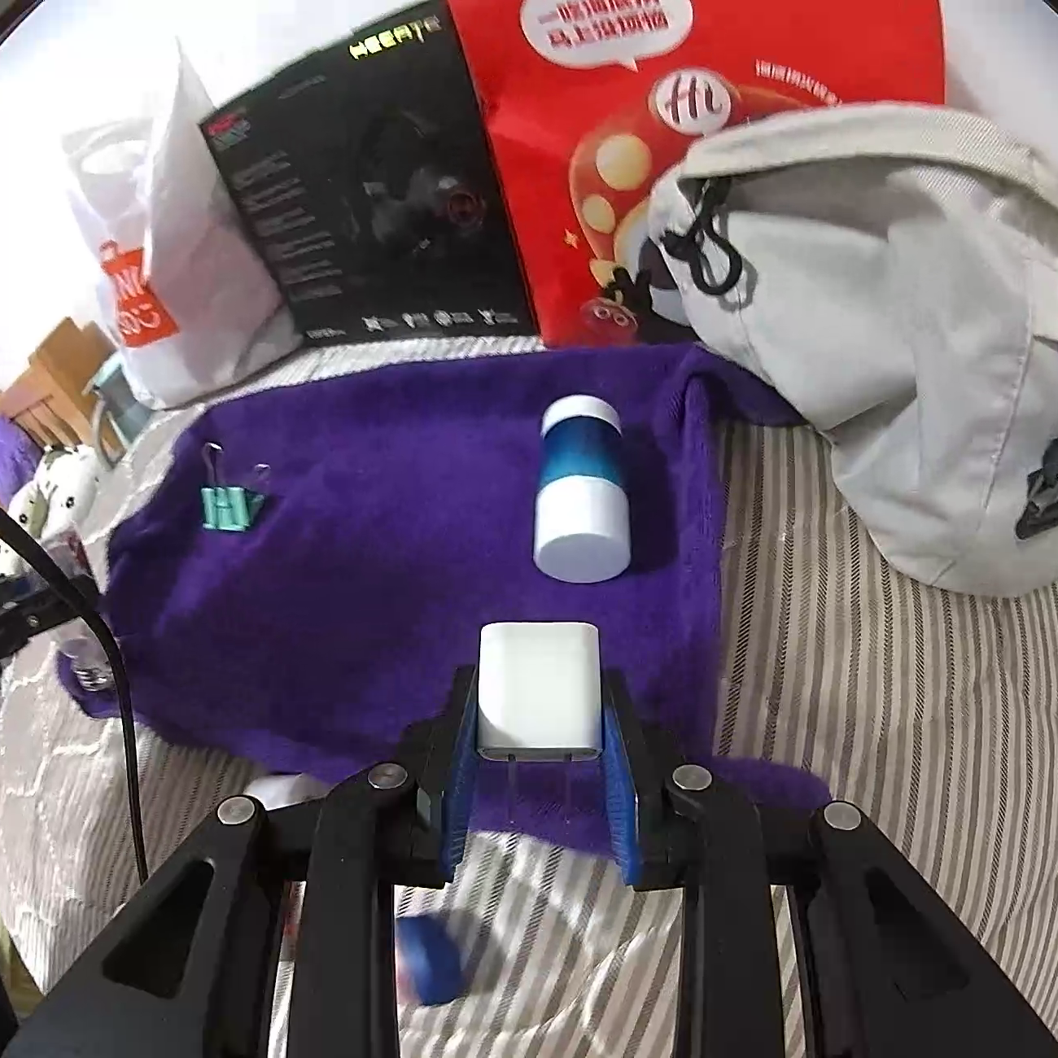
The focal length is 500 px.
Do you know how wide the white charger plug at 539,692 is?
2.6cm
Do you know how wide the blue-and-white bottle at 582,497 is?
3.3cm
how far is it the white charger plug at 539,692 to the teal binder clip at 229,505
24.7cm
Which has the larger depth value, the grey backpack at 937,343 or the teal binder clip at 229,505?
the teal binder clip
The grey backpack at 937,343 is how far from the blue-and-white bottle at 582,497?
13.4cm
From where this photo was taken, how far away is the blue-and-white bottle at 582,497?
18.0cm
